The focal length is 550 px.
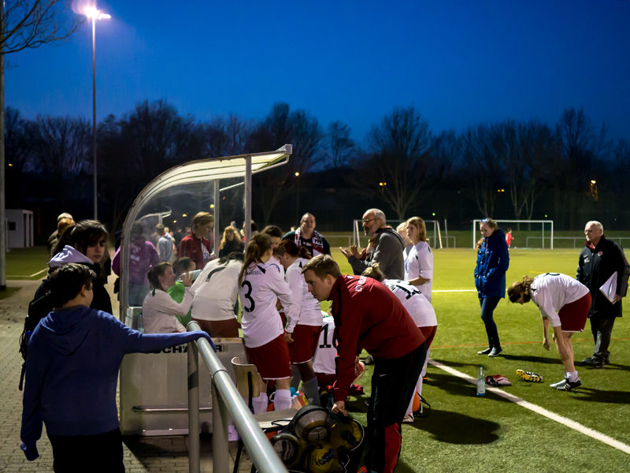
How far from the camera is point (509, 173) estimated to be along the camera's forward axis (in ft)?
228

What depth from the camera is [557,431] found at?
16.5 ft

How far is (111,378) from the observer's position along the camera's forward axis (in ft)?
9.04

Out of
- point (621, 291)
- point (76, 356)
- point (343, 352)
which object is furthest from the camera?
point (621, 291)

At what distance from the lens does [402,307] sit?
153 inches

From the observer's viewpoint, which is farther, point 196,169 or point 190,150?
point 190,150

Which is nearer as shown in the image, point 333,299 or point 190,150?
point 333,299

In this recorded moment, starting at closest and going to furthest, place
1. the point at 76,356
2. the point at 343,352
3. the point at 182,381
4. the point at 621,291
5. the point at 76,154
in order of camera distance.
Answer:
the point at 76,356 < the point at 343,352 < the point at 182,381 < the point at 621,291 < the point at 76,154

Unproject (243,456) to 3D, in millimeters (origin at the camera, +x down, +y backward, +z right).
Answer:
(1804, -4535, -584)

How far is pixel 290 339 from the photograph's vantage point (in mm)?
5211

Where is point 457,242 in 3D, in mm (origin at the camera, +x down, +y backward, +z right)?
(608, -57000, 14644)

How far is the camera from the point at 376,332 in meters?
3.72

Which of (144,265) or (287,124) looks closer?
(144,265)

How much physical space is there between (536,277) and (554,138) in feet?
235

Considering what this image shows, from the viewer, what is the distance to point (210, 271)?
5.37 meters

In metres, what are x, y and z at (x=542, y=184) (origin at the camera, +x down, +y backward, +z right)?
(-6.50, -68.69, 28.21)

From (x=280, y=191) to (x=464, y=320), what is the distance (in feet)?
169

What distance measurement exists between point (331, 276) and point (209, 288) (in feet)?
6.59

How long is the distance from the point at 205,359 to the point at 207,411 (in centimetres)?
272

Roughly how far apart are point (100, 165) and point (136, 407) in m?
59.1

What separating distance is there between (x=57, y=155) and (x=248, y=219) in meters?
60.2

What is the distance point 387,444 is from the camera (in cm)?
369

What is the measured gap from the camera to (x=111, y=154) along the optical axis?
5925 cm
